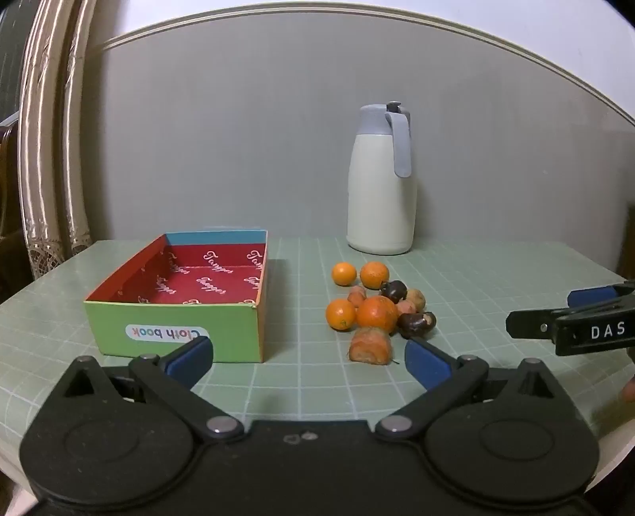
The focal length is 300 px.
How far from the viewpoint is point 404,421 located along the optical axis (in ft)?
0.198

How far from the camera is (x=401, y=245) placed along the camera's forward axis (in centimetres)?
51.5

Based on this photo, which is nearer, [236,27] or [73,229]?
[236,27]

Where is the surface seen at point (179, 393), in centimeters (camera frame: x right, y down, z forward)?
(-3.6, 3.4, 7.0)

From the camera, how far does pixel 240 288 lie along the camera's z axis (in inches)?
14.94

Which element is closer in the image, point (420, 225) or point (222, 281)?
point (222, 281)

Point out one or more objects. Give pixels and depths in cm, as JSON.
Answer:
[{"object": "cream jug", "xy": [380, 178], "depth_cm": 46.5}, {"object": "cardboard box", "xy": [174, 313], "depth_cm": 21.3}]

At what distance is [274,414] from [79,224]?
690 millimetres

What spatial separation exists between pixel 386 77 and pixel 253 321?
60.0 cm

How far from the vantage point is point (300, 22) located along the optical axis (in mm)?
489

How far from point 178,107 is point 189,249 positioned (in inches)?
14.80

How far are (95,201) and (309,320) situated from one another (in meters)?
0.679

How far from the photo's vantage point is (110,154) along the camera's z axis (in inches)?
22.67

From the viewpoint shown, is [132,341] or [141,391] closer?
[141,391]

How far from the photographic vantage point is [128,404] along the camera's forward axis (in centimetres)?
5.9

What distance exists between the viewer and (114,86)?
51.3 cm

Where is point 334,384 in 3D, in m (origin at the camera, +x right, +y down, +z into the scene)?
(0.017, 0.090, 0.220)

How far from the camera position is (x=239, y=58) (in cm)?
51.8
